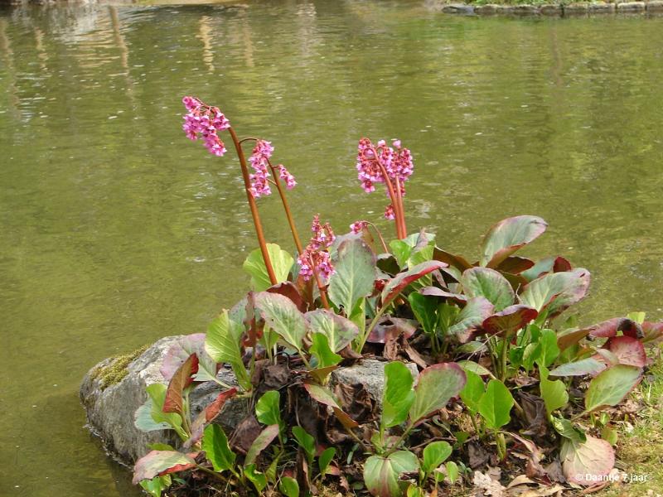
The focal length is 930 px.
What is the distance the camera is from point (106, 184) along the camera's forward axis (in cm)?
785

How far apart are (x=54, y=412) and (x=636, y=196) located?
4341 millimetres

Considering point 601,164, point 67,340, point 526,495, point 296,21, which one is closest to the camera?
point 526,495

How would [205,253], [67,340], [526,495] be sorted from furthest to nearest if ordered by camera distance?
[205,253], [67,340], [526,495]

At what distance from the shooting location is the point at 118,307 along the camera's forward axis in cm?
532

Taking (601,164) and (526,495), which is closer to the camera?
(526,495)

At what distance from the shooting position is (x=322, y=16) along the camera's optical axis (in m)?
20.0

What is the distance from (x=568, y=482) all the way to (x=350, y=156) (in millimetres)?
5530

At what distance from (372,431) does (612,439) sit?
79 cm

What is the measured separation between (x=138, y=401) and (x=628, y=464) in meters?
1.83

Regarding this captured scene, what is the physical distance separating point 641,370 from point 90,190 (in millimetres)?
5511

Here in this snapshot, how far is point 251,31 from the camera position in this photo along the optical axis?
1797cm

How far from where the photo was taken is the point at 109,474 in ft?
12.1

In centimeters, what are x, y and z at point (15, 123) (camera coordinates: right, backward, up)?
(-351, -1038, 139)

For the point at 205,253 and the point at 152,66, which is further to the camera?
the point at 152,66

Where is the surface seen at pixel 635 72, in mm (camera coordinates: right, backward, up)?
(3671, -11289, 2128)

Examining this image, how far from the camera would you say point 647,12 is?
16969mm

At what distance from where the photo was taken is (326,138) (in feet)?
29.1

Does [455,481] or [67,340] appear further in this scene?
[67,340]

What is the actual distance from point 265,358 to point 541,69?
30.8 feet

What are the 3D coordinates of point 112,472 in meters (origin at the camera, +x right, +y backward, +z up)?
(-0.86, -3.69, -0.88)

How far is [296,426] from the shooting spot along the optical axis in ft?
10.2

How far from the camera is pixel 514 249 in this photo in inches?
138
